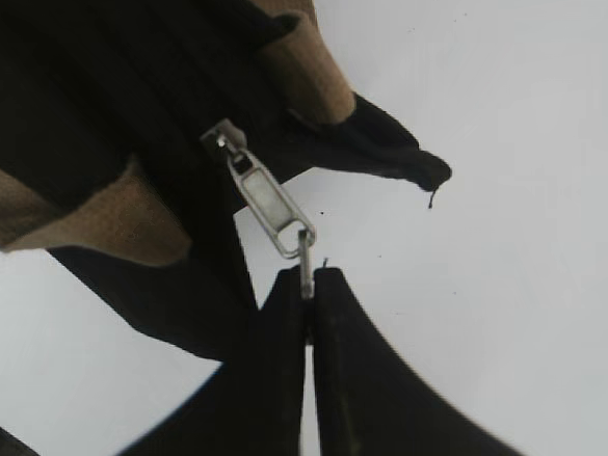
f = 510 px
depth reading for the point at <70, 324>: 0.31 metres
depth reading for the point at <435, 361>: 0.39 metres
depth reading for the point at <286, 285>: 0.11 metres
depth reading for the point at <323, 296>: 0.10 metres
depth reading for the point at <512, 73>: 0.36 metres
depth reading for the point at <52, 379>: 0.31 metres
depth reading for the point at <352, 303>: 0.10 metres
